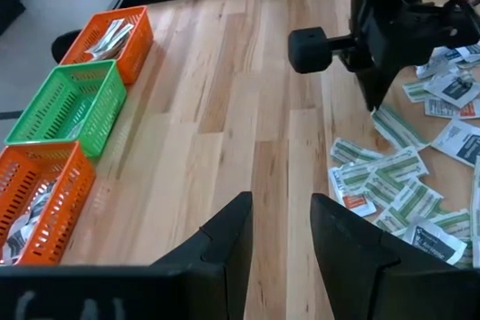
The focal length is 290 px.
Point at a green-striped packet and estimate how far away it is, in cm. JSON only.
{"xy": [395, 129], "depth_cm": 34.2}
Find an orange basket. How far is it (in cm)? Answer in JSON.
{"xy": [31, 165], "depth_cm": 39.4}
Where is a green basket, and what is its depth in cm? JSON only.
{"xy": [71, 112], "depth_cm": 46.7}
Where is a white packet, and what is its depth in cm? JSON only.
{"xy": [463, 140], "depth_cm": 31.6}
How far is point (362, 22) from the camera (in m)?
0.293
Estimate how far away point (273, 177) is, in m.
0.339
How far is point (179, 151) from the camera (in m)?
0.388
